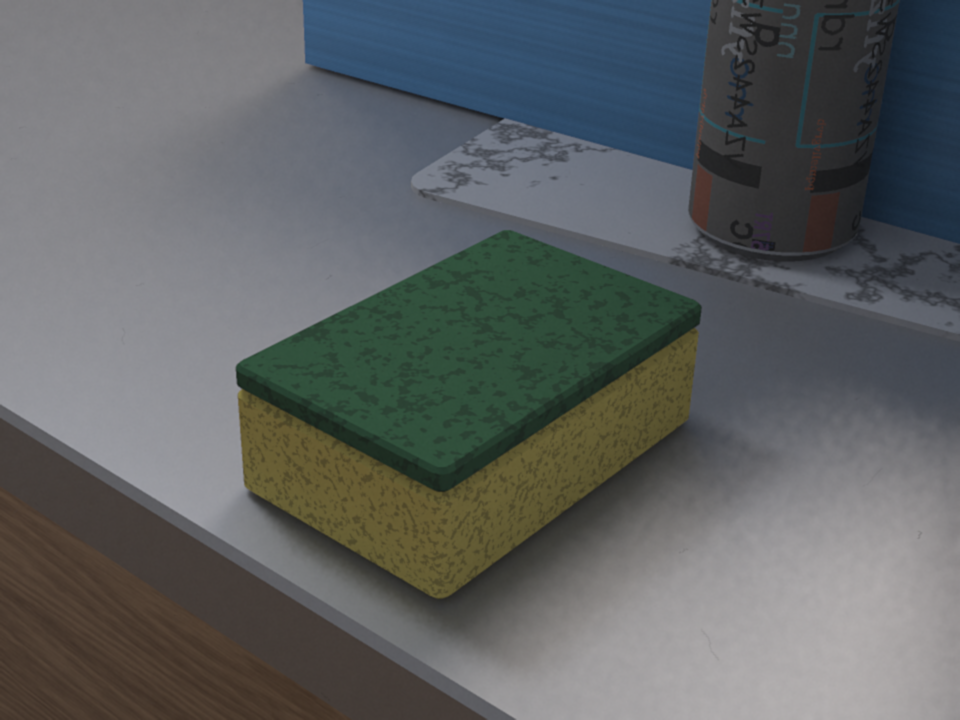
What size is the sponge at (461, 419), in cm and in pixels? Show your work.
Real size ≈ 10.8 cm
Edges: (283, 508), (696, 302)
Size in the image = sqrt((696 - 283)^2 + (508 - 302)^2) = 462 px
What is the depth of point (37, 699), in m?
1.19
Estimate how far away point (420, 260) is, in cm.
43.1
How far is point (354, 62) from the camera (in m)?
0.56
